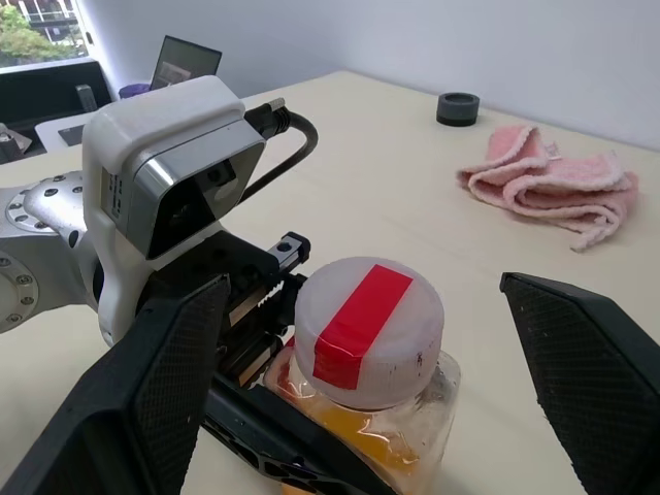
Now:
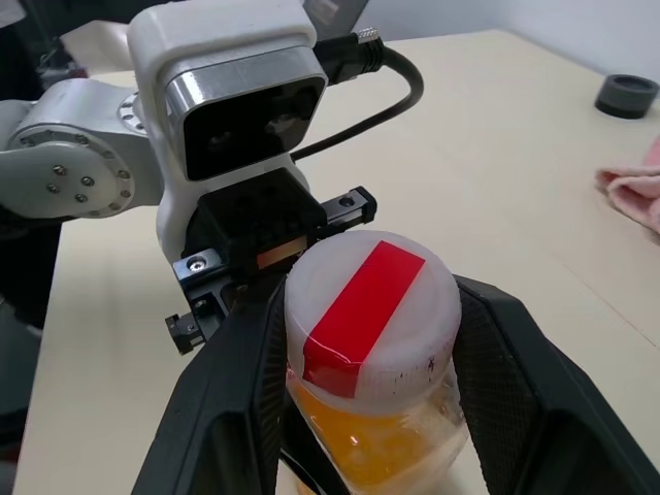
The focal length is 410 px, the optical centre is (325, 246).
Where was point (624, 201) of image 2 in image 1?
[483, 192]
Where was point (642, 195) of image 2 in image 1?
[495, 184]
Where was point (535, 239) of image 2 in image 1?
[427, 240]
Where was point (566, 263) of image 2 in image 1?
[457, 253]
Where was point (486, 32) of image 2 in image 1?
[332, 74]
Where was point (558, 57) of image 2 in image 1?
[396, 86]
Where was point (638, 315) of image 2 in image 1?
hidden
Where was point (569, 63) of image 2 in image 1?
[406, 90]
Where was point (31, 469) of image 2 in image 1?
out of view
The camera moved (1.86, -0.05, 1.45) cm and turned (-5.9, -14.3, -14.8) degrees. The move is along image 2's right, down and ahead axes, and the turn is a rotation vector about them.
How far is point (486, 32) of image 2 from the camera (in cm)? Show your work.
Same point in image 1: (332, 74)
Lens distortion: small
Without the rotation = (332, 74) rotated by (5.9, 14.3, 14.8) degrees = (494, 34)
Disparity in x = 494 − 486 = 8 px, too small to triangulate
Depth ≈ 76.8 cm
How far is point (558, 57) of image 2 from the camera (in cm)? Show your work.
Same point in image 1: (396, 86)
Lens distortion: small
Without the rotation = (396, 86) rotated by (5.9, 14.3, 14.8) degrees = (566, 59)
Disparity in x = 566 − 558 = 8 px, too small to triangulate
Depth ≈ 67.9 cm
